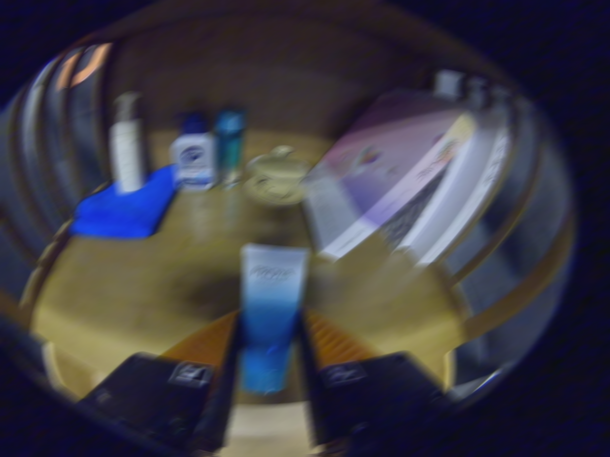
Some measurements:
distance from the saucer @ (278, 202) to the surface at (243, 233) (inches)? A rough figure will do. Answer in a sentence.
The actual distance between the saucer @ (278, 202) and the surface at (243, 233) is close to 3 inches.
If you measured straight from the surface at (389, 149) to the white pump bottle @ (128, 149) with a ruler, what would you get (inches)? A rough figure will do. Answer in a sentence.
The surface at (389, 149) and the white pump bottle @ (128, 149) sit about 13 inches from each other.
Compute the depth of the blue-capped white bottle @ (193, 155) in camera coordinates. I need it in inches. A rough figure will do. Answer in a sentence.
Along the camera's viewing axis, the blue-capped white bottle @ (193, 155) is 9 inches out.
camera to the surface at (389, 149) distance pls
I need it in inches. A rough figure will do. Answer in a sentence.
From the viewpoint of this photo, the surface at (389, 149) is 7 inches away.
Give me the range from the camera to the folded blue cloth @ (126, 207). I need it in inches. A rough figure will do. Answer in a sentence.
The folded blue cloth @ (126, 207) lies at roughly 7 inches from the camera.
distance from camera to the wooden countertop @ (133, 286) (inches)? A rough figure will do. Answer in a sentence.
The distance between the camera and the wooden countertop @ (133, 286) comes out to 5 inches.
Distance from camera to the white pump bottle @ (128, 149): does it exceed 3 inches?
yes
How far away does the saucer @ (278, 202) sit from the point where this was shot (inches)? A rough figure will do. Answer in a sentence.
As far as I can tell, the saucer @ (278, 202) is 11 inches from the camera.
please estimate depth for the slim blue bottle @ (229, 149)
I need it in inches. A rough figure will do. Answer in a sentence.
The camera sees the slim blue bottle @ (229, 149) at a depth of 10 inches.
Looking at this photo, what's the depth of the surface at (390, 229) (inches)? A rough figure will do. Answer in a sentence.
In camera coordinates, the surface at (390, 229) has a depth of 11 inches.
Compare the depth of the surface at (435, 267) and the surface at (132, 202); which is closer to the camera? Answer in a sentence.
Between the surface at (435, 267) and the surface at (132, 202), the one closer to the camera is the surface at (132, 202).
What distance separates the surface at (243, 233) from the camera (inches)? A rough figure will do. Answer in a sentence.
In camera coordinates, the surface at (243, 233) has a depth of 9 inches.
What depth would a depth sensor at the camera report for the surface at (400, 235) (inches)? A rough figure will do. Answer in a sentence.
The camera is separated from the surface at (400, 235) by 11 inches.
